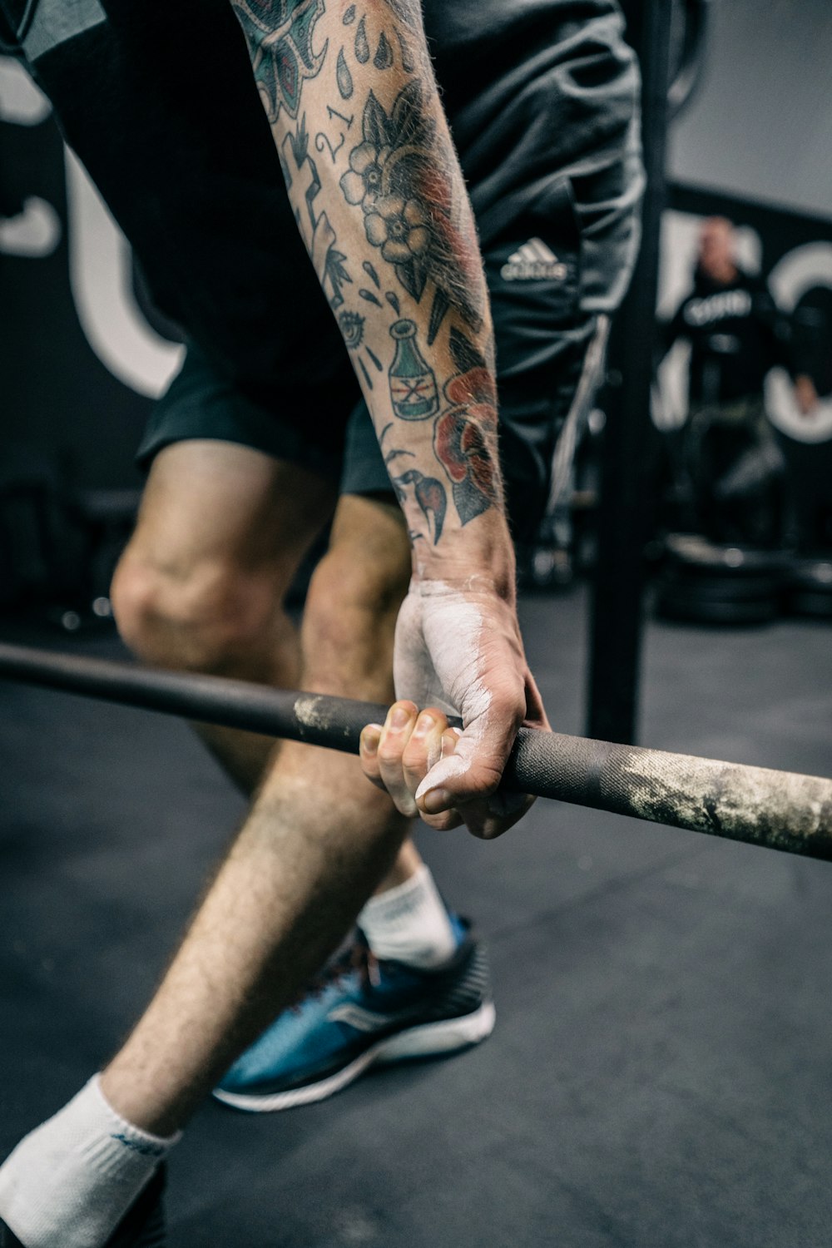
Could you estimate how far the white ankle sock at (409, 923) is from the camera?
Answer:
Roughly 1120mm
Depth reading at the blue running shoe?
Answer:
Roughly 1100mm
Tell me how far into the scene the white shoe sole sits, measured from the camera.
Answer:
Roughly 1103mm
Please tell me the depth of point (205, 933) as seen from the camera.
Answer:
Roughly 871mm
